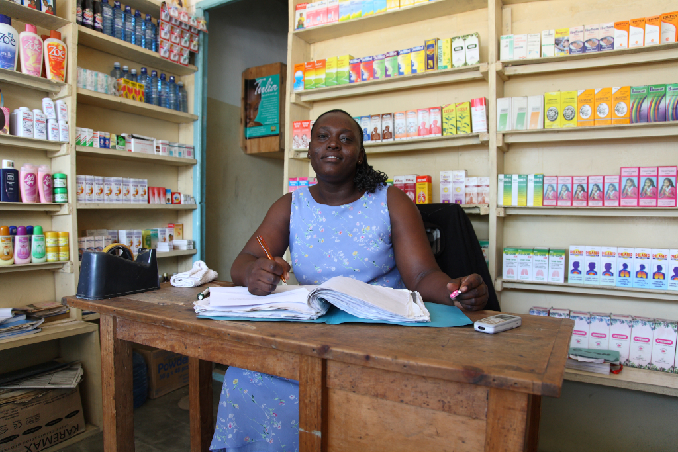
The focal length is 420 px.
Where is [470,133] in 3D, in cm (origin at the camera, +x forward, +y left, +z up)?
(260, -82, 58)

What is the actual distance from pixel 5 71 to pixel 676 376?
13.2 feet

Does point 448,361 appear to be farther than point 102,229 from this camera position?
No

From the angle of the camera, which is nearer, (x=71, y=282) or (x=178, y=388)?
(x=71, y=282)

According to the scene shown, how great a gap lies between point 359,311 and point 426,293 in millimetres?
380

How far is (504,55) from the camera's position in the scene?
2.51 m

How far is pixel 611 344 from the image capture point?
231cm

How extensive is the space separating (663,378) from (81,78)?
3876 mm

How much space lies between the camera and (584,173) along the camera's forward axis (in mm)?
2611

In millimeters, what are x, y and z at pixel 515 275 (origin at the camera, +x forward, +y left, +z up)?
(2545, -1081, -304)

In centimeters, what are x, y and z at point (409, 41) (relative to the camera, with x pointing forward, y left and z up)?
(312, -53, 139)

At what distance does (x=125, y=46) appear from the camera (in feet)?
9.92

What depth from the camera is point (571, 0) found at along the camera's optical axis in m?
2.61

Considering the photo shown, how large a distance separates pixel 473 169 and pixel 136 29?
271 cm

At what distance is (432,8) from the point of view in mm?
2832

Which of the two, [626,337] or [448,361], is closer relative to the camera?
[448,361]

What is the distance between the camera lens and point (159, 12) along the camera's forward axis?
3.33 metres

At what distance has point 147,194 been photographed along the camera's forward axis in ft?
10.6

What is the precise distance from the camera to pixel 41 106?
2.77 m

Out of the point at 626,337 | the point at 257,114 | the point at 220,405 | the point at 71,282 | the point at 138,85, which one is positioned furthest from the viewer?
the point at 257,114

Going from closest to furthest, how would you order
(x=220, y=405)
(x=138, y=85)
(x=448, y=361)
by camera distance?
(x=448, y=361) < (x=220, y=405) < (x=138, y=85)

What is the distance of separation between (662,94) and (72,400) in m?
3.78

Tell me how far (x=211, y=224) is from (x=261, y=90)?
1.44 meters
